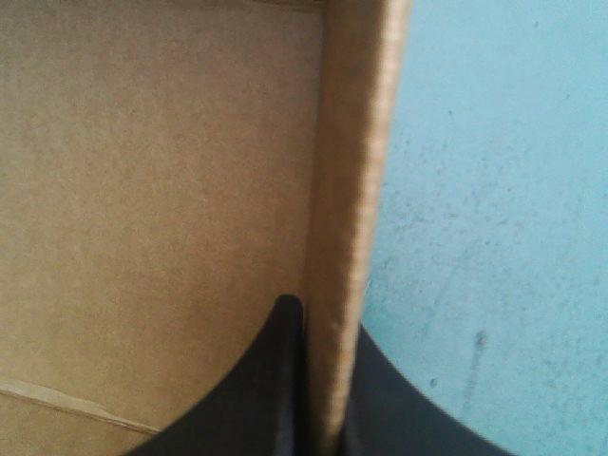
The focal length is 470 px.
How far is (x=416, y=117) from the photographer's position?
320mm

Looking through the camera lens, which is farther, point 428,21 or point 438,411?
point 428,21

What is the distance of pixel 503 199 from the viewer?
0.303m

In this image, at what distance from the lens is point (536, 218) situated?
29.8 cm

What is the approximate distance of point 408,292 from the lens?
29.2cm

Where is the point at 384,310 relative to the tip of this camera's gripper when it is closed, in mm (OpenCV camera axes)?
(49, 32, 168)

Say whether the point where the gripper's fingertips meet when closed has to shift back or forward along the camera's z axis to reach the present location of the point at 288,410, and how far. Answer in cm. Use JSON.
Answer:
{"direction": "back", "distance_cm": 5.0}

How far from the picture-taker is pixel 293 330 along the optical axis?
0.098 meters

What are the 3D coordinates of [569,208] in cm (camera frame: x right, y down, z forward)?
(16.8, 0.2, 29.9)

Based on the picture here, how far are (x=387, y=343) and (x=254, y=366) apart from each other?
21.7cm

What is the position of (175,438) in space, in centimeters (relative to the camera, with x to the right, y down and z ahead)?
(-1.7, 3.1, 6.3)

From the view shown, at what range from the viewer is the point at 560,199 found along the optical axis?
0.300 m

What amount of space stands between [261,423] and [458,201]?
0.858 feet

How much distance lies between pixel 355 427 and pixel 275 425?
1.1 centimetres

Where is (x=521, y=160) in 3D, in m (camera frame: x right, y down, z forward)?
(0.142, -0.030, 0.308)

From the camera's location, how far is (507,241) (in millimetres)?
296

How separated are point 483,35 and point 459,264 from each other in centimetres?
16.0

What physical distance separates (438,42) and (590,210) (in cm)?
14.8

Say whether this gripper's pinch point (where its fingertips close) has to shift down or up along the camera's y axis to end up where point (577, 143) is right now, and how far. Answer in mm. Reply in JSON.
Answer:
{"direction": "up", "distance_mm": 72}

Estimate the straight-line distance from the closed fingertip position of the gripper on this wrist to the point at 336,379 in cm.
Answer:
4.3

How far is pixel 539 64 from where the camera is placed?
322 mm

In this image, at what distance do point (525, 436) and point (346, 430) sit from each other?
25.7 centimetres

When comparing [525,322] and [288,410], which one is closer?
[288,410]

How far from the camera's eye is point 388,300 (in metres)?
0.292

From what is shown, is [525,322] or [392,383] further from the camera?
[525,322]
